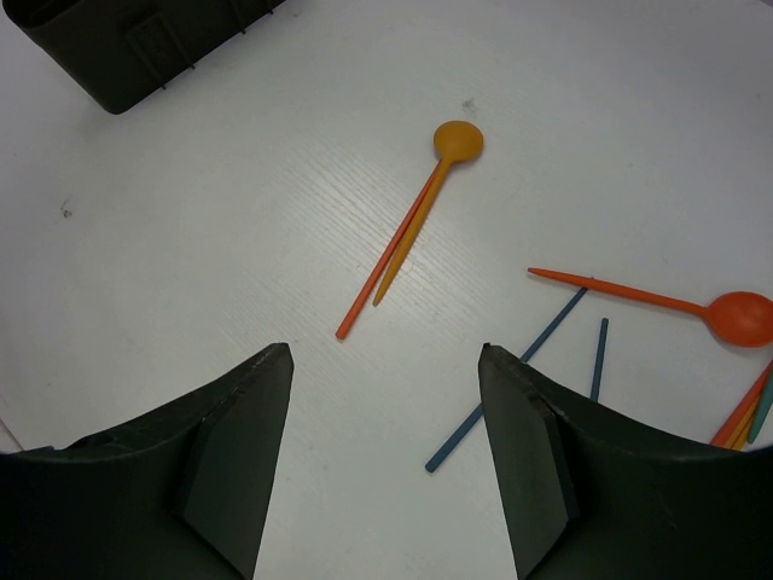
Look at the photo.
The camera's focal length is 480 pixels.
Looking through the wrist camera, on which side of the gripper would you find the orange spoon at [739, 317]: right or left?
right
Suppose this picture is shown in an ordinary, unmirrored preview. Does the orange stick at [377, 272] appear on the right or left side of the orange spoon at [739, 317]?
left
